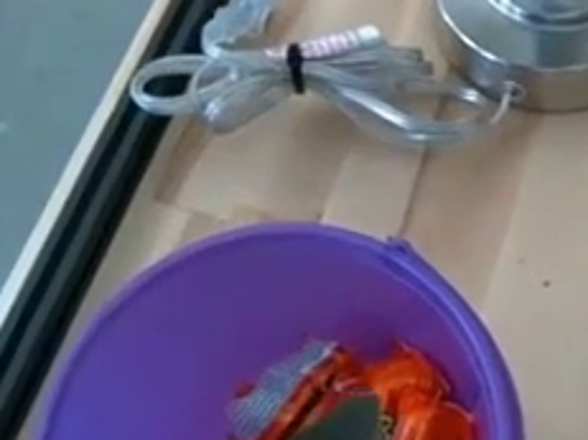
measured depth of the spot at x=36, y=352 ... 394 mm
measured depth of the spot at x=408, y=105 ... 414 mm
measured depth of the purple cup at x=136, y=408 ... 301 mm
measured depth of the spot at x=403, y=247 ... 266 mm
